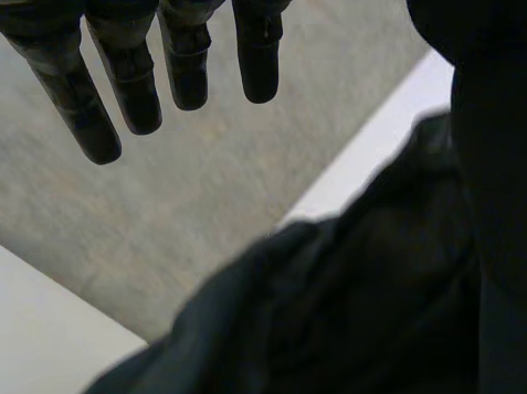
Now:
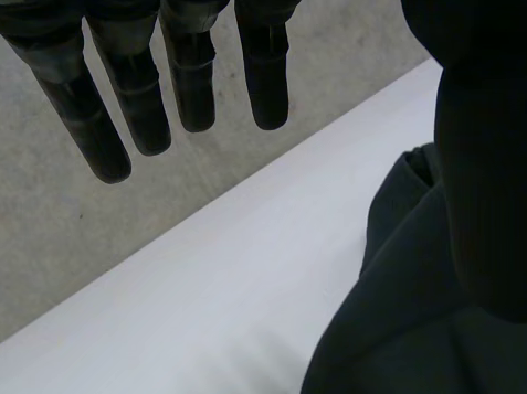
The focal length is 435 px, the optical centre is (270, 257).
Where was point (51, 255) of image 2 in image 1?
[265, 153]
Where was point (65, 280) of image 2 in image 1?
[288, 183]
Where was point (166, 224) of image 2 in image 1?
[393, 79]
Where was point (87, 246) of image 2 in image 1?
[304, 132]
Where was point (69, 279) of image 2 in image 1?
[291, 181]
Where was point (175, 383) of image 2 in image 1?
out of view
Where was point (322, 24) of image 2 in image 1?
out of view
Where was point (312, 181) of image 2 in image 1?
out of view
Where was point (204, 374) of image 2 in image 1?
out of view
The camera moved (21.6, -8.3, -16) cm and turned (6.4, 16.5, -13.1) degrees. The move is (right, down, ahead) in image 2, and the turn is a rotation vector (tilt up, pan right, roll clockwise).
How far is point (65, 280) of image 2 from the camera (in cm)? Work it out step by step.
Match in image 1: (288, 183)
Lens distortion: small
Without the rotation = (288, 183) rotated by (-6.4, -16.5, 13.1) degrees = (173, 223)
Shift in x = 173 − 65 = 108 px
Pixels from centre = 173 − 270 = -97 px
Depth = (focal length × move right − pixels from centre × move ahead) / shift = (435 × 21.6 − (-97) × (-16)) / 108 = (9396 − 1552) / 108 = 7844 / 108 = 72.6 cm
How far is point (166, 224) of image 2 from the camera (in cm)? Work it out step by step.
Match in image 1: (393, 79)
Lens distortion: small
Without the rotation = (393, 79) rotated by (-6.4, -16.5, 13.1) degrees = (292, 156)
Shift in x = 292 − 166 = 126 px
Pixels from centre = 292 − 270 = 22 px
Depth = (focal length × move right − pixels from centre × move ahead) / shift = (435 × 21.6 − 22 × (-16)) / 126 = (9396 − (-352)) / 126 = 9748 / 126 = 77.4 cm
